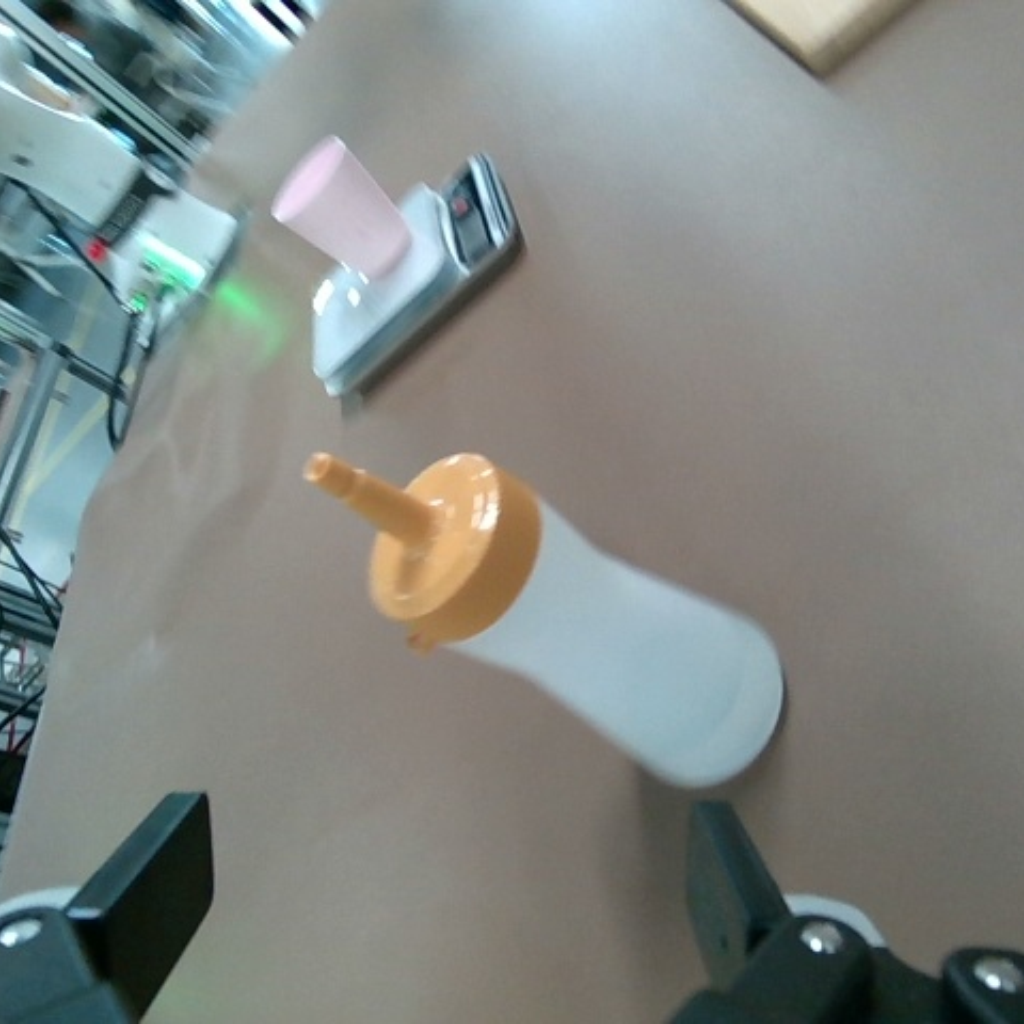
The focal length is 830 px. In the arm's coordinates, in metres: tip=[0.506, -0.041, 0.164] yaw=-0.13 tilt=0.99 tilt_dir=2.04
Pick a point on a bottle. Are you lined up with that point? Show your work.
Bottle: at (489, 577)
Going straight down, the gripper lands at: (818, 928)
Gap right in the image ≈ -0.007 m
Gap up in the image ≈ 0.068 m
Image right, in the arm's axes = (cos(yaw), sin(yaw)) = (cos(-0.13), sin(-0.13)) = (0.992, -0.130)
Image up, in the arm's axes = (-sin(yaw), cos(yaw)) = (0.130, 0.992)
Move = gap right × image right + gap up × image up = -0.007 × (0.992, -0.130) + 0.068 × (0.130, 0.992) = (0.002, 0.068) m
Goal = tip + move = (0.506, -0.041) + (0.002, 0.068) = (0.508, 0.027) m
Length of the move = √(0.002² + 0.068²) = 0.068 m
Lined up (within 0.02 m)? 0.068 ≥ 0.02, so no
